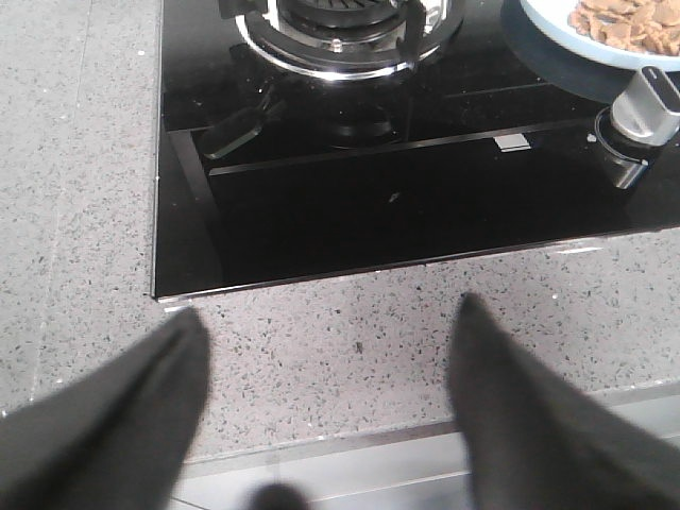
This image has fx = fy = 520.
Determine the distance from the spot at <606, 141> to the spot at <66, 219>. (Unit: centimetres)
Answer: 34.8 cm
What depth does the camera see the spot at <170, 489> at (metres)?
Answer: 0.098 m
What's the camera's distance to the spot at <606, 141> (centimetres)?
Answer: 34.5 cm
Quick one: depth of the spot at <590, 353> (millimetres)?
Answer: 273 mm
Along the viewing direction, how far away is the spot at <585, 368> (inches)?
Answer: 10.6 in
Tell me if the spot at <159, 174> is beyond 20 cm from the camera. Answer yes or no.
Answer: yes
